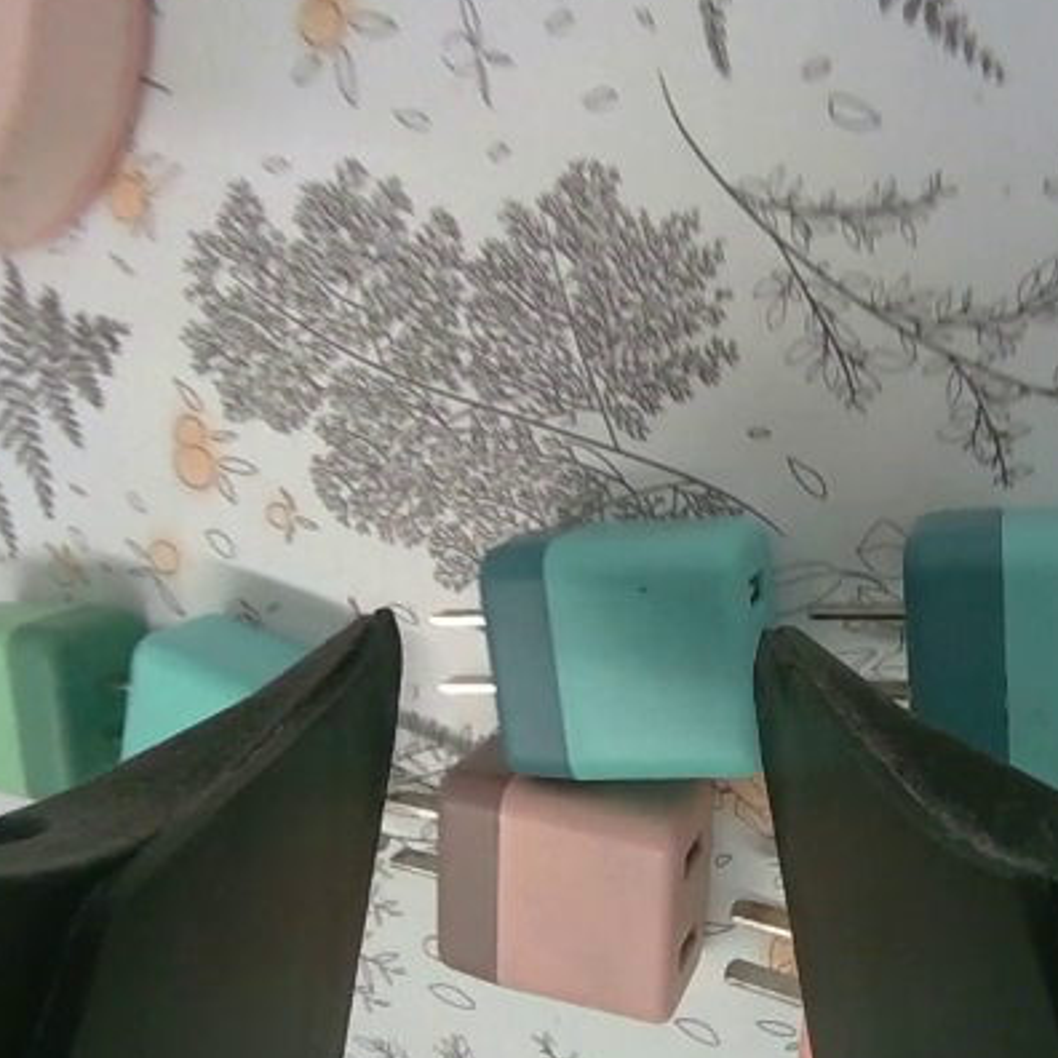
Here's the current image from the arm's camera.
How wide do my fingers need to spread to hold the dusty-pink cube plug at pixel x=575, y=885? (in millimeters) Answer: About 49 millimeters.
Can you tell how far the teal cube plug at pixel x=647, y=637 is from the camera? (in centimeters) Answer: About 16.7 centimeters.
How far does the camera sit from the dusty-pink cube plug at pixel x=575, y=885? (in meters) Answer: About 0.180 meters.
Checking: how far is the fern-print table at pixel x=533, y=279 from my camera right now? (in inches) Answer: About 7.6 inches.
